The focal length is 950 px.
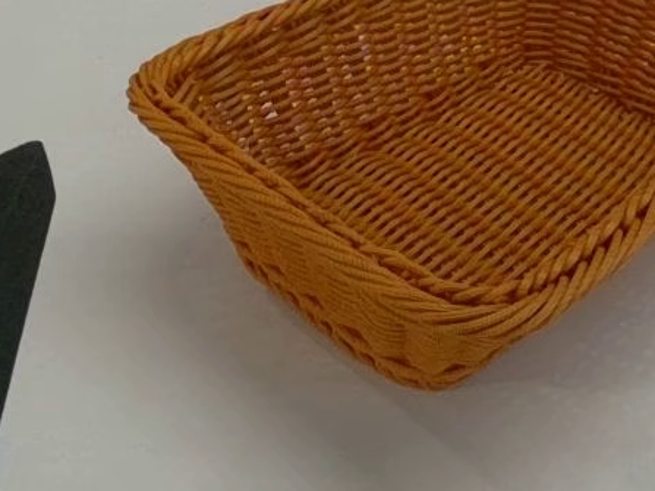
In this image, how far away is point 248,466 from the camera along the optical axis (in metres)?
0.335

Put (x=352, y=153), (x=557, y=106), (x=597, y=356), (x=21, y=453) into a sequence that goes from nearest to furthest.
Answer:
(x=21, y=453)
(x=597, y=356)
(x=352, y=153)
(x=557, y=106)

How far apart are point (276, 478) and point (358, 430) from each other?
0.036m

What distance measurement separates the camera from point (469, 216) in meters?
0.442

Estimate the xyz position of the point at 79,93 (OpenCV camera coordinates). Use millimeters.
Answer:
(-129, -80, 494)

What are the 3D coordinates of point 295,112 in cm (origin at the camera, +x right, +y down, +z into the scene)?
(-1.5, -6.3, 44.6)

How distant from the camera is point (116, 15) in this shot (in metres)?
0.556

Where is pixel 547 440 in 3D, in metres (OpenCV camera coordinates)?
(0.081, 0.072, 0.350)

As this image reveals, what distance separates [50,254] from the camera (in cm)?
40.6

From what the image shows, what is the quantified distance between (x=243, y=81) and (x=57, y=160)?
4.03 inches

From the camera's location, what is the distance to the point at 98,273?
0.401 meters

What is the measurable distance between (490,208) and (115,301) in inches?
7.00

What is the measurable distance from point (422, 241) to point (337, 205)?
4.4 cm

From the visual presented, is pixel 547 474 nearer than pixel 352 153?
Yes

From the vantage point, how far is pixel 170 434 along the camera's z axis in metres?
0.344

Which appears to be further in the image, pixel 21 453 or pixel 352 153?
pixel 352 153

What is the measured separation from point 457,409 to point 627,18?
0.257 meters

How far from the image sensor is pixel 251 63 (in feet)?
1.373

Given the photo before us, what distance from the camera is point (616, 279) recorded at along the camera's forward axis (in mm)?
415

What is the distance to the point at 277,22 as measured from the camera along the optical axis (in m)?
0.422

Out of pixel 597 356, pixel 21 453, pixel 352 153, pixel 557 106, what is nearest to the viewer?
pixel 21 453

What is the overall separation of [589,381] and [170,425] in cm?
16.2
